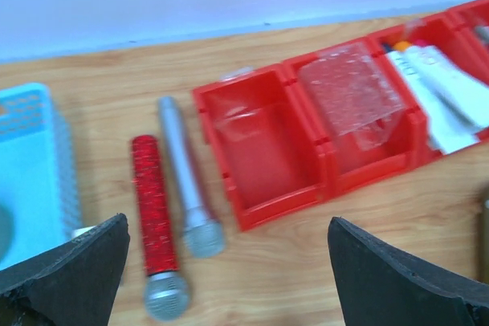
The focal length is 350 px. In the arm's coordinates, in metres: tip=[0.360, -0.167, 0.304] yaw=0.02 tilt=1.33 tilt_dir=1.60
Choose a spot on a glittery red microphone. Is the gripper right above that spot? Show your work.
Glittery red microphone: pixel (167, 297)
Spot straight below the gripper: (241, 301)
Offset right in the picture ≈ -0.078 m
Offset up in the picture ≈ -0.001 m
Picture right, in the arm's axes = (cos(yaw), sin(yaw)) = (cos(0.02), sin(0.02)) = (1.000, 0.020)
Picture up, in the arm's axes = (-sin(yaw), cos(yaw)) = (-0.020, 1.000)
Move = offset right * picture right + offset up * picture up = -0.078 * (1.000, 0.020) + (-0.001) * (-0.020, 1.000) = (-0.078, -0.003) m
New position = tip + move = (0.360, -0.167) + (-0.078, -0.003) = (0.282, -0.170) m
Length of the move = sqrt((-0.078)^2 + (-0.003)^2) = 0.078 m
Lined up (within 0.02 m)? 0.078 >= 0.02, so no
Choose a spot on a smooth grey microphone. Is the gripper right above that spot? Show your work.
Smooth grey microphone: pixel (203, 229)
Spot straight below the gripper: (241, 301)
Offset right in the picture ≈ -0.043 m
Offset up in the picture ≈ 0.073 m
Picture right, in the arm's axes = (cos(yaw), sin(yaw)) = (cos(0.02), sin(0.02)) = (1.000, 0.020)
Picture up, in the arm's axes = (-sin(yaw), cos(yaw)) = (-0.020, 1.000)
Move = offset right * picture right + offset up * picture up = -0.043 * (1.000, 0.020) + 0.073 * (-0.020, 1.000) = (-0.044, 0.072) m
New position = tip + move = (0.360, -0.167) + (-0.044, 0.072) = (0.316, -0.095) m
Length of the move = sqrt((-0.044)^2 + 0.072^2) = 0.084 m
Lined up (within 0.02 m)? 0.084 >= 0.02, so no
